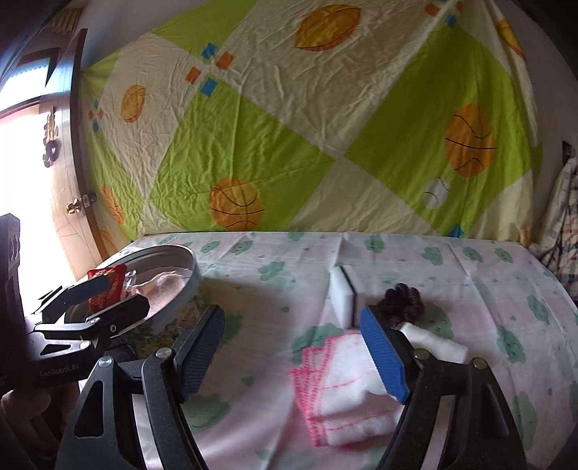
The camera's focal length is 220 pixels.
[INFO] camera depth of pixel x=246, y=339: 0.250 m.
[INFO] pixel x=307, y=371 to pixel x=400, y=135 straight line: 0.427 m.
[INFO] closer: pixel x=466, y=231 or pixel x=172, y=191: Pixel x=466, y=231.
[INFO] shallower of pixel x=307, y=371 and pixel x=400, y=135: Pixel x=307, y=371.
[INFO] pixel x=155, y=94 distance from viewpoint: 0.401 m.
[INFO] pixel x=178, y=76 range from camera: 0.368 m.
